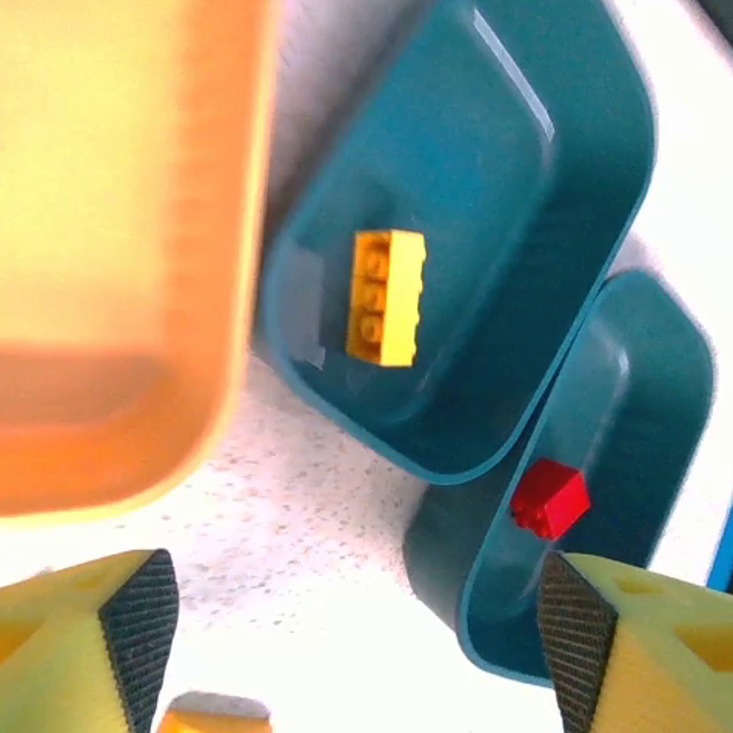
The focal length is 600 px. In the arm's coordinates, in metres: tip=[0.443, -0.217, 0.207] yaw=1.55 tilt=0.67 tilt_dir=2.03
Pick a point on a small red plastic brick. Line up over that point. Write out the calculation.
Small red plastic brick: pixel (545, 499)
Spot straight below the gripper: (96, 378)
Offset right in the image: about 0.258 m
Offset up in the image: about -0.106 m
Image right, in the arm's axes = (cos(yaw), sin(yaw)) = (cos(1.55), sin(1.55)) = (0.021, 1.000)
Image up, in the arm's axes = (-sin(yaw), cos(yaw)) = (-1.000, 0.021)
Move = offset right * image right + offset up * image up = 0.258 * (0.021, 1.000) + (-0.106) * (-1.000, 0.021) = (0.111, 0.256) m
Target = tip + move = (0.443, -0.217) + (0.111, 0.256) = (0.554, 0.039) m
Length of the move = sqrt(0.111^2 + 0.256^2) = 0.279 m
Lined up to begin with (within 0.02 m)? 0.279 >= 0.02, so no
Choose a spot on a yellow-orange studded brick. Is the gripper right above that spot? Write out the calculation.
Yellow-orange studded brick: pixel (387, 296)
Spot straight below the gripper: (96, 378)
Offset right in the image: about 0.127 m
Offset up in the image: about 0.030 m
Image right, in the arm's axes = (cos(yaw), sin(yaw)) = (cos(1.55), sin(1.55)) = (0.021, 1.000)
Image up, in the arm's axes = (-sin(yaw), cos(yaw)) = (-1.000, 0.021)
Move = offset right * image right + offset up * image up = 0.127 * (0.021, 1.000) + 0.030 * (-1.000, 0.021) = (-0.027, 0.128) m
Target = tip + move = (0.443, -0.217) + (-0.027, 0.128) = (0.416, -0.089) m
Length of the move = sqrt((-0.027)^2 + 0.128^2) = 0.131 m
Lined up (within 0.02 m)? 0.131 >= 0.02, so no
